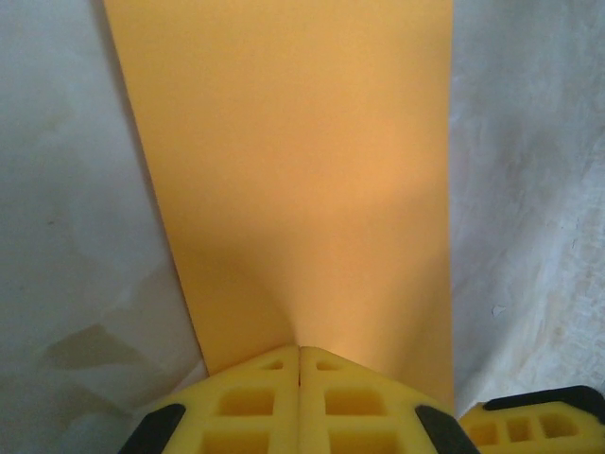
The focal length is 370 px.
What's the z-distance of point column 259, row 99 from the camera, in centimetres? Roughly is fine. Roughly 8 centimetres.
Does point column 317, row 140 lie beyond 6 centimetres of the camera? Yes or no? Yes.
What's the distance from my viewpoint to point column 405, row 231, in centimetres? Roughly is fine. Roughly 12 centimetres.
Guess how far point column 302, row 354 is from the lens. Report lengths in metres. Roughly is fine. About 0.09 metres.
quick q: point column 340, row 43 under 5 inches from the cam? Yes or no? Yes.
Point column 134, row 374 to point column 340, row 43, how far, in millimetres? Approximately 84 millimetres.
